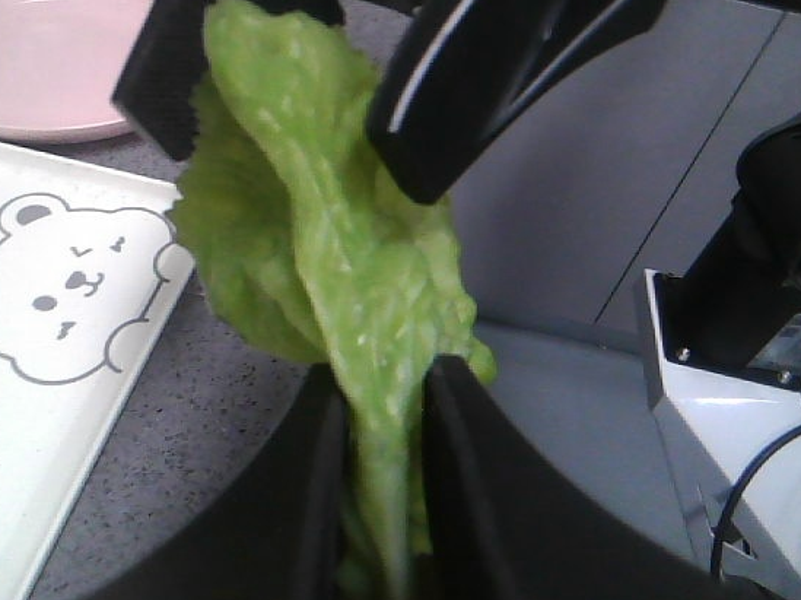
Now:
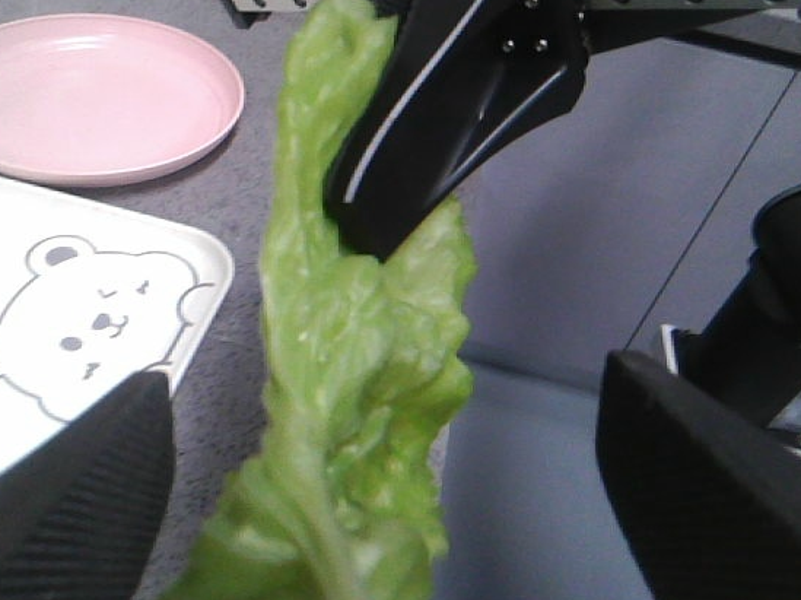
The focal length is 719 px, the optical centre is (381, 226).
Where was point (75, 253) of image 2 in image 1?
[47, 211]
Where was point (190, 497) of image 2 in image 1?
[169, 452]
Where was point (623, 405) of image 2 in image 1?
on the gripper
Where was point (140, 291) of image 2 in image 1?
[115, 248]
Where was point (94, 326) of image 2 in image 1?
[68, 284]
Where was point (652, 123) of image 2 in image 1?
[641, 67]
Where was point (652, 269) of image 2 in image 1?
[640, 215]
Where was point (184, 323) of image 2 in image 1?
[161, 279]
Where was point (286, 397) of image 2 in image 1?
moved
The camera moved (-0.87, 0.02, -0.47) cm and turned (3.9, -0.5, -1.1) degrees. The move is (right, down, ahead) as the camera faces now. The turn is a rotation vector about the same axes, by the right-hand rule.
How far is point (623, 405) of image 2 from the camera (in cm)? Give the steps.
Same point in image 1: it moves with the camera, so can't triangulate
Estimated depth ≈ 10.4 cm
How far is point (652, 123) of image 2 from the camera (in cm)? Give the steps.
Same point in image 1: (641, 67)
Lens distortion: small
Without the rotation = (641, 67) rotated by (-3.9, 0.5, 1.1) degrees = (647, 122)
Shift in x = 647 − 652 = -5 px, too small to triangulate
Estimated depth ≈ 101.6 cm
